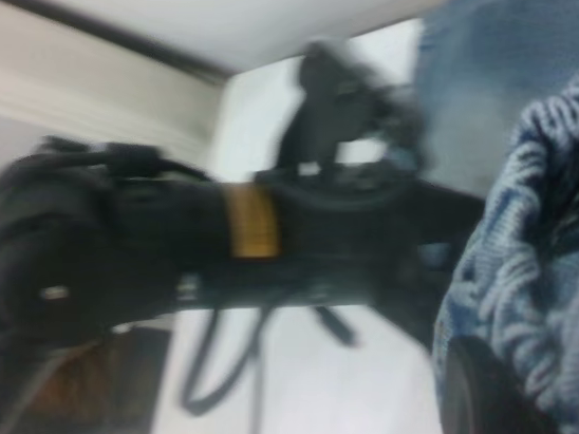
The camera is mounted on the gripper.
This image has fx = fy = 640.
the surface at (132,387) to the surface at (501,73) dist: 75.7 inches
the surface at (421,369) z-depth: 17.7 inches
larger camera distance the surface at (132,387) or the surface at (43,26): the surface at (132,387)
